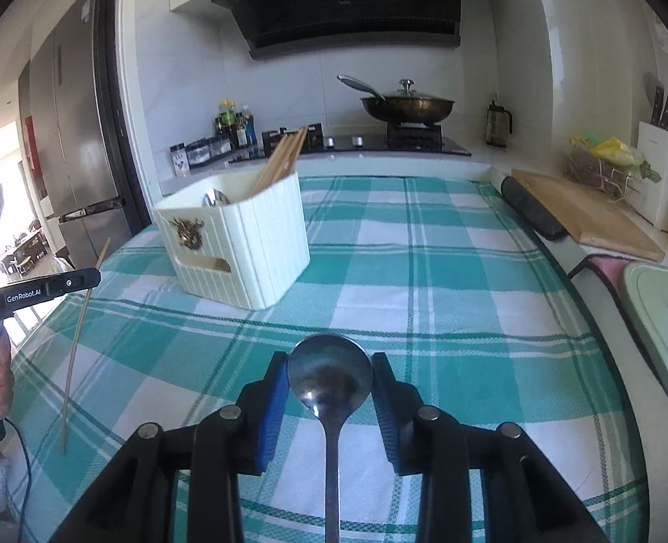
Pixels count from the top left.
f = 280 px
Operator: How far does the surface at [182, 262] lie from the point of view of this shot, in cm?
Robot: 31.1 cm
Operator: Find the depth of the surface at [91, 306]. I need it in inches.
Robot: 13.2 in
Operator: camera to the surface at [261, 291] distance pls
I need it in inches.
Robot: 11.5 in
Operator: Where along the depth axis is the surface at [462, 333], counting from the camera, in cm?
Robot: 24.8 cm
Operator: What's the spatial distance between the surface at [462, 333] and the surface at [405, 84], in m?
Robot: 0.883 m
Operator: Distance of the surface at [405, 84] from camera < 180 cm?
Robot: Yes
